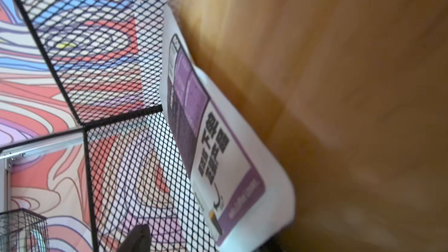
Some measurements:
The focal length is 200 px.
need to line up on the purple coffee pouch at <215, 141>, how much each way
Answer:
5 millimetres right and 35 millimetres up.
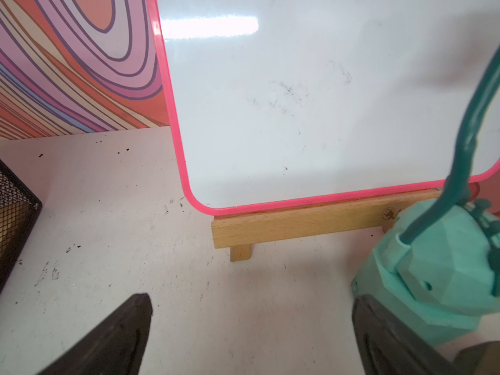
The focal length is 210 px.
need to line up on the glossy whiteboard at <322, 97>, how much each way
Answer:
50 millimetres right and 73 millimetres up.
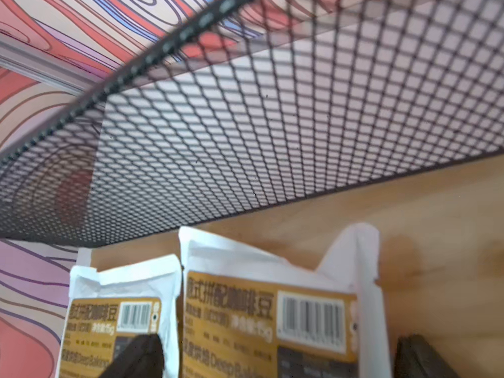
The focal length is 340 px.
need to line up on the orange bag at <278, 359>, how much each way
Answer:
3 millimetres left and 2 millimetres down.
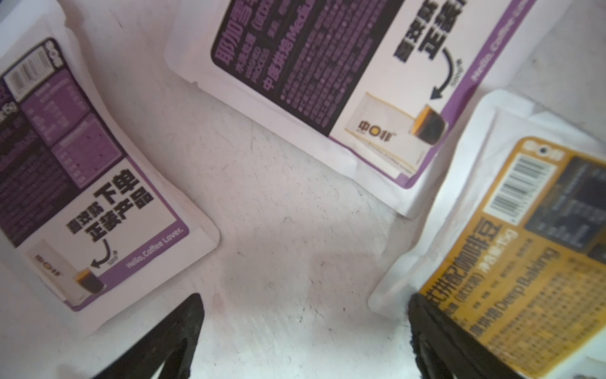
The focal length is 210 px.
need to line up on the orange label at <511, 262>, how much each way
Answer:
80 millimetres right and 27 millimetres up.
